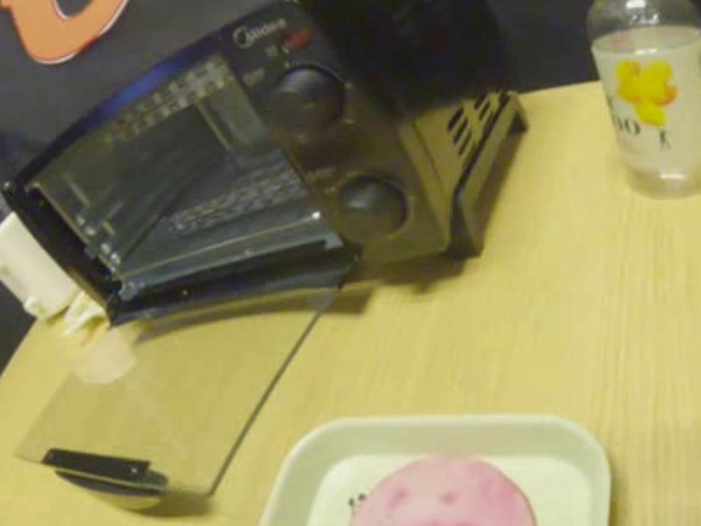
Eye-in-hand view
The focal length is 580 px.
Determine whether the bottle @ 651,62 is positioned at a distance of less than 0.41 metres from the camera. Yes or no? Yes
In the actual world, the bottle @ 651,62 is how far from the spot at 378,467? 0.255 metres
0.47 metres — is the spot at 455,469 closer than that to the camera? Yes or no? Yes
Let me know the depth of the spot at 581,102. 0.455 metres
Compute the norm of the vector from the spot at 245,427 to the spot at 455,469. 0.145 metres
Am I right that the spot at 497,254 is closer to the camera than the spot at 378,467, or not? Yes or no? No
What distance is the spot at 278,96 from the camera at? 0.260 metres
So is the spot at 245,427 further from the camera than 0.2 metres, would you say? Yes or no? Yes
